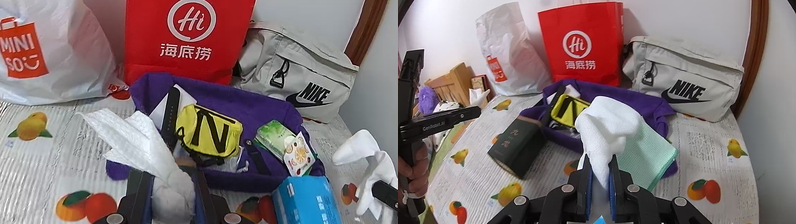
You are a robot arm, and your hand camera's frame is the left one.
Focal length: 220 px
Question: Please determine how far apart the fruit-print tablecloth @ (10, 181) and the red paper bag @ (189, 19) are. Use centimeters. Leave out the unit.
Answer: 38.8

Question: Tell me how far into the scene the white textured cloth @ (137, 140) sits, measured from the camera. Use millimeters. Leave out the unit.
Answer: 134

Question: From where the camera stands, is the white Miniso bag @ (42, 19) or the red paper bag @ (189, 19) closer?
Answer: white Miniso bag

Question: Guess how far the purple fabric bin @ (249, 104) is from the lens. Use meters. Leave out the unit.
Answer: 0.435

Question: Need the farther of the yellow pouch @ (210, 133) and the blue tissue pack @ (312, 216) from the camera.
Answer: yellow pouch

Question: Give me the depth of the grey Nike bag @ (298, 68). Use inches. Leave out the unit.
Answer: 15.5

